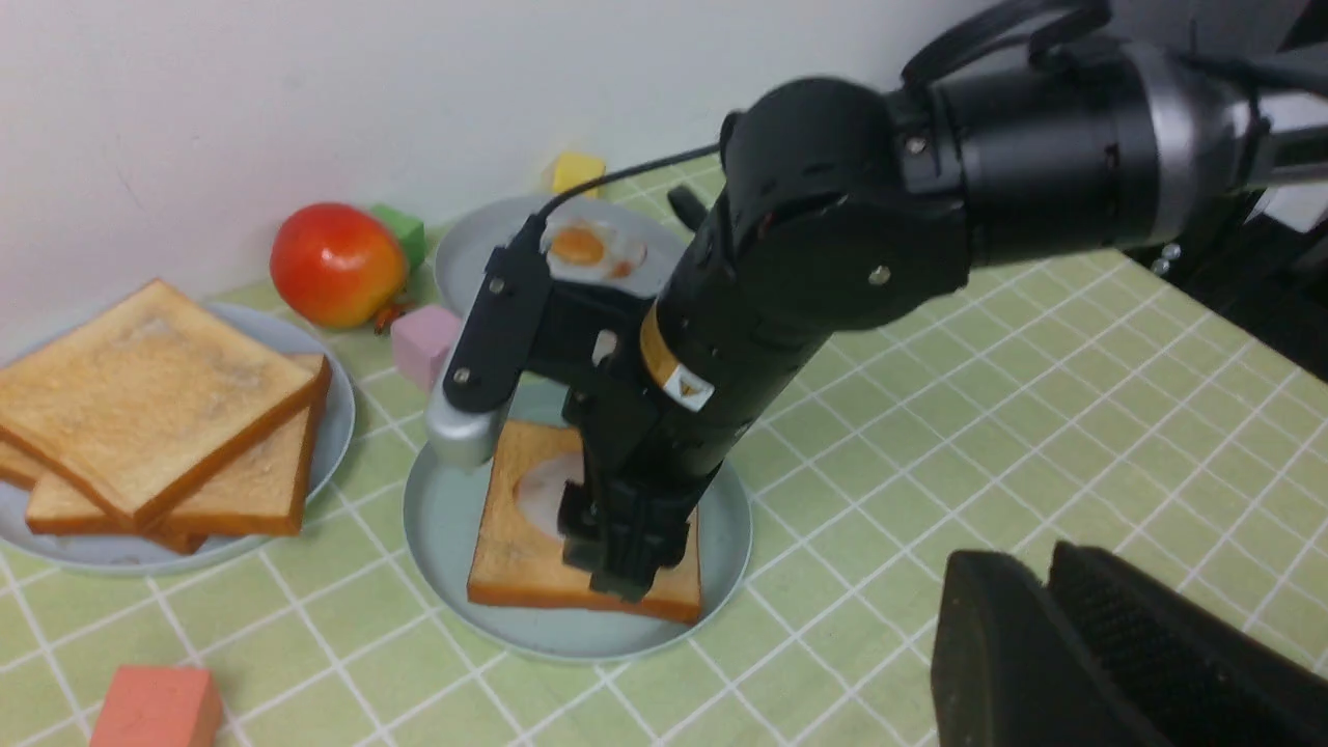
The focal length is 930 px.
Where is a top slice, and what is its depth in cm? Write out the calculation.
Location: (154, 392)
Edges: (49, 466), (233, 328)
Size in pixels = sqrt((233 - 49)^2 + (466 - 328)^2) = 230 px
True size: about 11.5 cm
Depth = focal length * true size / size in pixels = 930 * 11.5 / 230 = 46.5 cm
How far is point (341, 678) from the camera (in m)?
0.446
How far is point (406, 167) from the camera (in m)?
0.649
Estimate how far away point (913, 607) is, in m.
0.544
